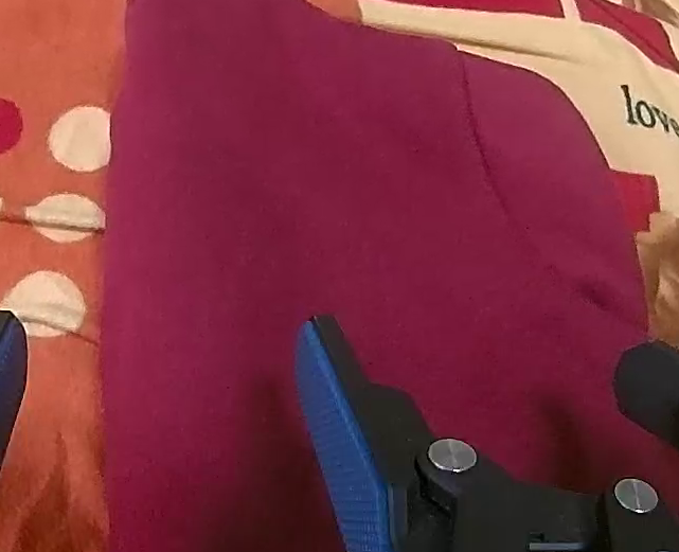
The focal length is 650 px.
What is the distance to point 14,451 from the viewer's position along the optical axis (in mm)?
181

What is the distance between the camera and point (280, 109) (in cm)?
21.7

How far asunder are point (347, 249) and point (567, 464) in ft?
0.297

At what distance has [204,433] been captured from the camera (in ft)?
0.497

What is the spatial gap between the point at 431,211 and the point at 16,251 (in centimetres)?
14.8

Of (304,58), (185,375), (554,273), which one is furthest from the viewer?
(304,58)

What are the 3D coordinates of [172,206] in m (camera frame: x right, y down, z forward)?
(-0.048, -0.020, 0.181)

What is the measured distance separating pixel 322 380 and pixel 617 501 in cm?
5.1

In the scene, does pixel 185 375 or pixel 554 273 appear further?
pixel 554 273

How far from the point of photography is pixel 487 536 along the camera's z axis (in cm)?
7.4

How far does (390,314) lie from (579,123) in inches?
5.08

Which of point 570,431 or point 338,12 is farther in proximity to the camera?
point 338,12

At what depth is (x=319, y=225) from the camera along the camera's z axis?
19.6 cm

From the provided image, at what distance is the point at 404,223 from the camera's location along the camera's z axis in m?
0.207

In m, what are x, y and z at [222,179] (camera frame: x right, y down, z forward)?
(-0.034, -0.029, 0.191)

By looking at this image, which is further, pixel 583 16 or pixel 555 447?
pixel 583 16

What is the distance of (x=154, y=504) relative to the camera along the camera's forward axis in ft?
0.479

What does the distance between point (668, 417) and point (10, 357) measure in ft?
0.447

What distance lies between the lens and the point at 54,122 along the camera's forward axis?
0.830 feet

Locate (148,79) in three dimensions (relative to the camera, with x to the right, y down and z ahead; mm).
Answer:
(-63, -66, 206)

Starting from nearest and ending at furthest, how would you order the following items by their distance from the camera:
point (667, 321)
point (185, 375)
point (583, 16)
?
point (185, 375)
point (667, 321)
point (583, 16)

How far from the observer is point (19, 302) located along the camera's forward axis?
0.207 m

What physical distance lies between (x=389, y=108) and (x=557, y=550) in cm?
18.4
